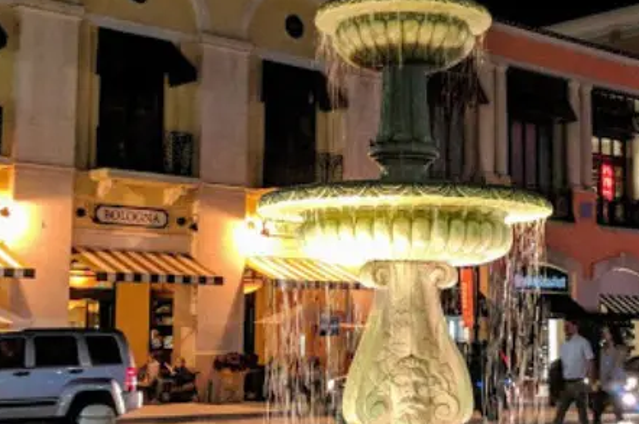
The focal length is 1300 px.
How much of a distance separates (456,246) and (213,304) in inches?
887

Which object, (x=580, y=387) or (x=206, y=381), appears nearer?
(x=580, y=387)

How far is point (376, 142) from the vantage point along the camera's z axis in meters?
10.7

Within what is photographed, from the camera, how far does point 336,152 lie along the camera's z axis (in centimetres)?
3485

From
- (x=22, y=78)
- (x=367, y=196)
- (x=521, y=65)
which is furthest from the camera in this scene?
(x=521, y=65)

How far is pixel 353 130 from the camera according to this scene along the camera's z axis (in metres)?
34.9

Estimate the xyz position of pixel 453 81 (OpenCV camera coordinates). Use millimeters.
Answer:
(3842, -3744, 37040)

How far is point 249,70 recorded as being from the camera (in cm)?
3309

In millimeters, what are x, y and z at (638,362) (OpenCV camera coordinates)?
(8219, 3889, 33042)

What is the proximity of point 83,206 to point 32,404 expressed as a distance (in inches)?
397

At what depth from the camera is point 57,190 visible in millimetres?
29305

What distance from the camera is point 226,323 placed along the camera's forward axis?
32060mm

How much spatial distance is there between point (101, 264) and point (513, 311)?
12654mm

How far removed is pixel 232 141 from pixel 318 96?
3.10 metres

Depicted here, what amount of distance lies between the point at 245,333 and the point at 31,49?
899 cm

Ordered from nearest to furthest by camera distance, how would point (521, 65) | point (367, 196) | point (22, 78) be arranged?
1. point (367, 196)
2. point (22, 78)
3. point (521, 65)

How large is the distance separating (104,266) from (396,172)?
19940 mm

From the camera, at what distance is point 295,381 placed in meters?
32.7

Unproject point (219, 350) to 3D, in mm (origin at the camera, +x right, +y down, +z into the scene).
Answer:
(-2427, 3369, 31886)

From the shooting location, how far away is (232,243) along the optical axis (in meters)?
32.4

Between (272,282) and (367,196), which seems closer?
(367,196)

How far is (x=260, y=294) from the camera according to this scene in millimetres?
33850

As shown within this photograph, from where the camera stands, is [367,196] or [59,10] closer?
[367,196]
